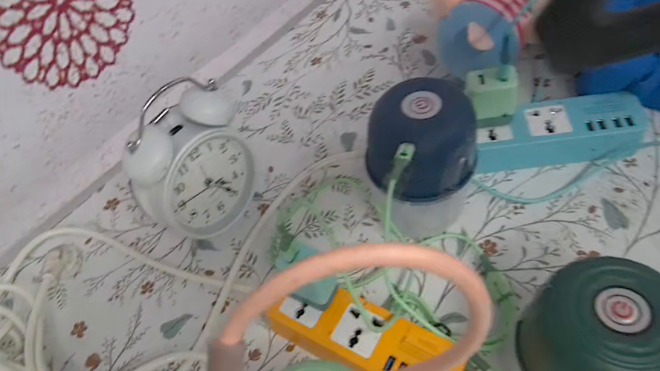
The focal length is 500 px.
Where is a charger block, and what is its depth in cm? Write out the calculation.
Location: (573, 129)
Edge pixels: (556, 101), (565, 163)
Span in pixels = √((565 - 556)² + (163 - 101)²) = 63 px
True span ≈ 5.7 cm
Distance from the camera = focal length · true span / span in pixels = 500 · 5.7 / 63 = 45.2 cm
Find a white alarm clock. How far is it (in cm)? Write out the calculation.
Location: (186, 160)
Edge pixels: (138, 131), (253, 181)
Span in pixels = √((253 - 138)² + (181 - 131)²) = 125 px
True span ≈ 11.1 cm
Distance from the camera = focal length · true span / span in pixels = 500 · 11.1 / 125 = 44.4 cm
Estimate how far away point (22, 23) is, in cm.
47.4
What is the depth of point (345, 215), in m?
0.48
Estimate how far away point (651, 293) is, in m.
0.28
